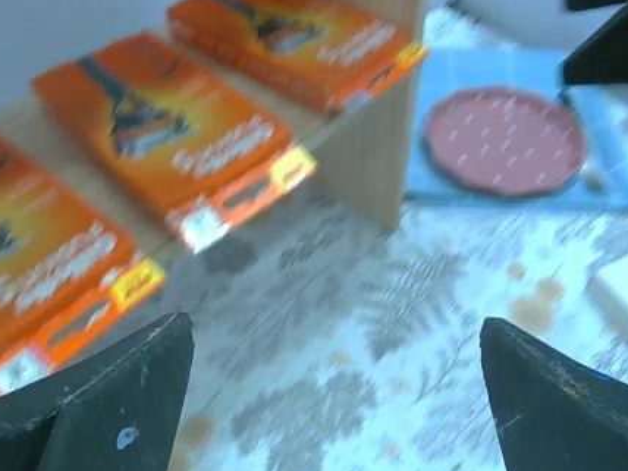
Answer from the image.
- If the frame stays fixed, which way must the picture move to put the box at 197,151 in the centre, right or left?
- right
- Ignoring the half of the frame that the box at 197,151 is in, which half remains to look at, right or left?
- right
